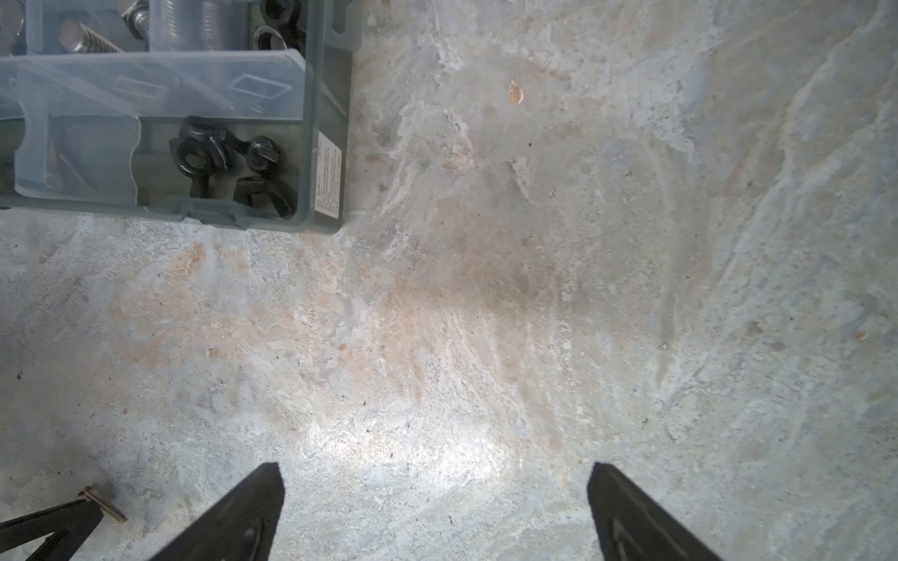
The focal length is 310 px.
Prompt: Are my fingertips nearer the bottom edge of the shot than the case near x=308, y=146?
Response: Yes

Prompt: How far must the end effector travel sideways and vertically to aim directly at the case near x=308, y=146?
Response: Left by 5.5 cm / up by 8.2 cm

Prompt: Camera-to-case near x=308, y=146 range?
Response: 14.4 cm

